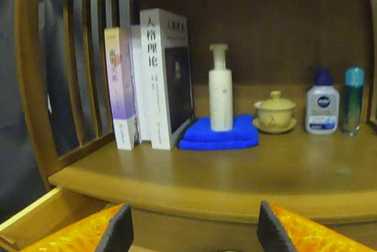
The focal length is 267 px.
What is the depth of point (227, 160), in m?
0.395
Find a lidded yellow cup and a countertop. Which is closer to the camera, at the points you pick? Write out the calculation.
Lidded yellow cup: at (275, 112), depth: about 47.9 cm
Countertop: at (242, 177), depth: about 33.8 cm
Comparison: 33.8 < 47.9
Closer to the camera: countertop
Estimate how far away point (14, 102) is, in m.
0.800
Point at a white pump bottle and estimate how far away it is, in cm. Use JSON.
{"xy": [221, 88], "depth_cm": 48.8}
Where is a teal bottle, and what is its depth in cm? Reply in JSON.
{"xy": [354, 101], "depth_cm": 43.6}
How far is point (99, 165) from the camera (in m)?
0.385
